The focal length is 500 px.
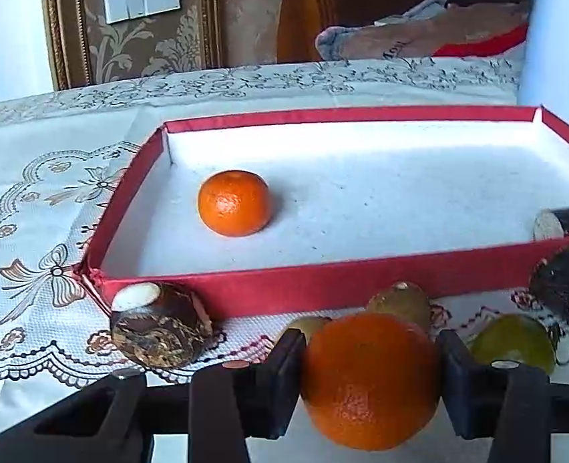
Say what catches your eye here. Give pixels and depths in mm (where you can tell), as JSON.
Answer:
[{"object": "round orange mandarin", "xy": [372, 381], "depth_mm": 121}, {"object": "dark brown water chestnut", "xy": [161, 321]}]

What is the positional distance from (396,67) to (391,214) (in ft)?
1.305

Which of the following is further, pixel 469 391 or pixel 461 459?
pixel 461 459

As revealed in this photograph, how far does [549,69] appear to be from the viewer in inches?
16.76

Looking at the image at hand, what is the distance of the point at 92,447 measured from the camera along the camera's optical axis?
2.76 inches

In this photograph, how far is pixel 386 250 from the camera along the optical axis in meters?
0.275

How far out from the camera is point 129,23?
2.994 ft

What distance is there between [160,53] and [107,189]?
0.729 m

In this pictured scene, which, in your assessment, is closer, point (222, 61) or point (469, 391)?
point (469, 391)

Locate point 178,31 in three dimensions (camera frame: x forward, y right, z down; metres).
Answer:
(1.009, -0.241, -0.426)

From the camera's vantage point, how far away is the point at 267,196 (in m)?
0.293

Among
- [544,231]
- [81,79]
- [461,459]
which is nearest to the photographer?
[461,459]

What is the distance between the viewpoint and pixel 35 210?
0.344 metres

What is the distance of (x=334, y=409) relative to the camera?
124 millimetres

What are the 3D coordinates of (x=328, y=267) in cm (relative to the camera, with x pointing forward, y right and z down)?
(21.6, 1.9, 1.6)

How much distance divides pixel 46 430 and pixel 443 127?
367 millimetres

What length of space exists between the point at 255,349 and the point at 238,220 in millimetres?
87

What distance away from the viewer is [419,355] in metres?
0.125
